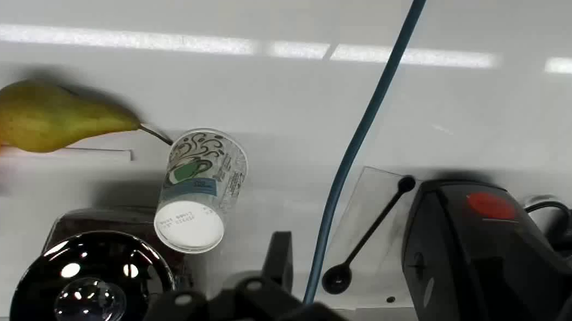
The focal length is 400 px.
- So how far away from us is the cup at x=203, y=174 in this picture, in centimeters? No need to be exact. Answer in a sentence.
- The range from the camera to the cup at x=203, y=174 is 37 cm.
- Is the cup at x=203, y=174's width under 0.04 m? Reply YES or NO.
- NO
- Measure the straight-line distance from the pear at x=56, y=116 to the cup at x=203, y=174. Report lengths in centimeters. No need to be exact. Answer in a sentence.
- A string stretched from the pear at x=56, y=116 to the cup at x=203, y=174 would measure 13 cm.
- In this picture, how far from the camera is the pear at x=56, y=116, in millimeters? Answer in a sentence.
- From the lens, the pear at x=56, y=116 is about 352 mm away.
